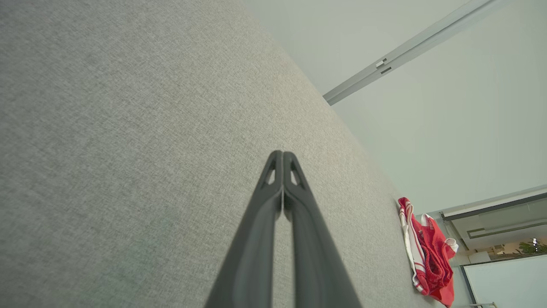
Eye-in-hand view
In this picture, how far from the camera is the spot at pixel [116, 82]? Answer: About 5.7 in.
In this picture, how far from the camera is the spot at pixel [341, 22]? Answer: About 23.4 in.
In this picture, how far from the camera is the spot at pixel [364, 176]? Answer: About 16.2 in.
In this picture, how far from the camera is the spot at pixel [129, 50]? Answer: About 6.2 in.
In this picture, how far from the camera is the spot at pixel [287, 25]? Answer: About 24.7 in.
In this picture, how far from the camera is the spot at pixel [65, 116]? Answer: About 4.6 in.
